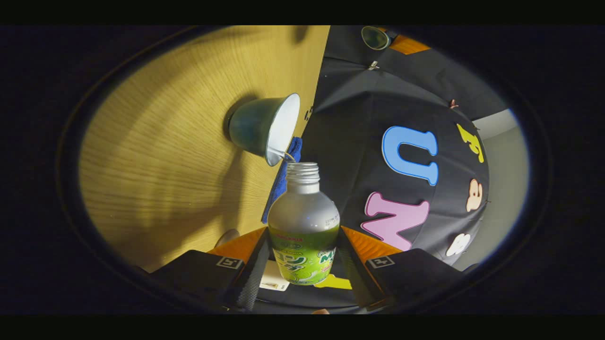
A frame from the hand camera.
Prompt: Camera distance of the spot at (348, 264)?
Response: approx. 9.0 cm

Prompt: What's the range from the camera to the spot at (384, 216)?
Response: approx. 47.2 cm

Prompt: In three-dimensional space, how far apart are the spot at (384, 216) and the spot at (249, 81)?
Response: approx. 59.3 cm

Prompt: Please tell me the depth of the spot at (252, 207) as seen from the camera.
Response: approx. 28.5 cm

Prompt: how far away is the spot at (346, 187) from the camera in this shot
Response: approx. 53.5 cm

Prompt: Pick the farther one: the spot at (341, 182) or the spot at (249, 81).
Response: the spot at (341, 182)

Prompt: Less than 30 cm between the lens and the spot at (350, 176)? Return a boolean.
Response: false

